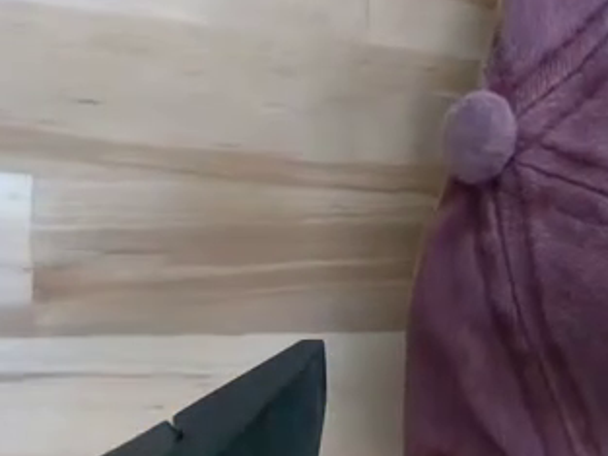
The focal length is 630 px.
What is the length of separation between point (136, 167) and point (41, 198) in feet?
0.085

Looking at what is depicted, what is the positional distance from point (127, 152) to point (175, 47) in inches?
1.30

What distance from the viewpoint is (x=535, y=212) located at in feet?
0.379

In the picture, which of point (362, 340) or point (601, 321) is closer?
point (601, 321)

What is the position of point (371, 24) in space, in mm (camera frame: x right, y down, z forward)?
(22, -64, 200)

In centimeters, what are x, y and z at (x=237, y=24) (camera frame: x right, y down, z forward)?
(-1.8, -6.0, 19.6)

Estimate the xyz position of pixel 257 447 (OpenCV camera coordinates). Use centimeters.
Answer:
(-0.5, 2.6, 7.6)

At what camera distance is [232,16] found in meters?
0.196

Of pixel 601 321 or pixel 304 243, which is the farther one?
pixel 304 243

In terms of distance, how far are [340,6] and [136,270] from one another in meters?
0.100

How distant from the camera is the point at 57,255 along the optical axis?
0.194 metres

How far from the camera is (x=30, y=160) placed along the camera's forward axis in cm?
19.2

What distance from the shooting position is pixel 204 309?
0.200 meters

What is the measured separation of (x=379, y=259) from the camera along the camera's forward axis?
20.5 cm

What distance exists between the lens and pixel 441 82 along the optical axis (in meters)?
0.204

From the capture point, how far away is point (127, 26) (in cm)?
19.3

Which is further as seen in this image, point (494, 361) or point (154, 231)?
point (154, 231)

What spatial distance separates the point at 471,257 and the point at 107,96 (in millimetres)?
119

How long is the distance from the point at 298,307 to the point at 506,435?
8.7 cm

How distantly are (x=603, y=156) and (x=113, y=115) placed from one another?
13.6cm

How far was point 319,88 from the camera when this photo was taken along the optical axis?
7.85 inches
